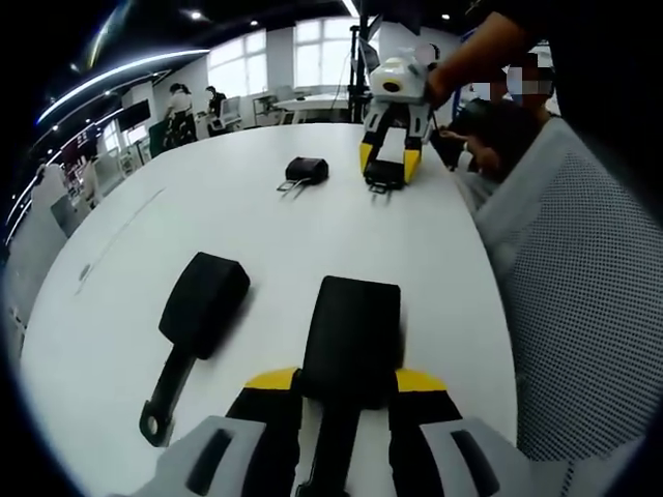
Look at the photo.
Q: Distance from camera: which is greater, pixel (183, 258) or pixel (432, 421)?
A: pixel (183, 258)
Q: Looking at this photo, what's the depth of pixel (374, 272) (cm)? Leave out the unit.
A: 15.8
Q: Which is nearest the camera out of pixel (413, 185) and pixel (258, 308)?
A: pixel (258, 308)
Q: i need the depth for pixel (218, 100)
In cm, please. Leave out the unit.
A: 244.9
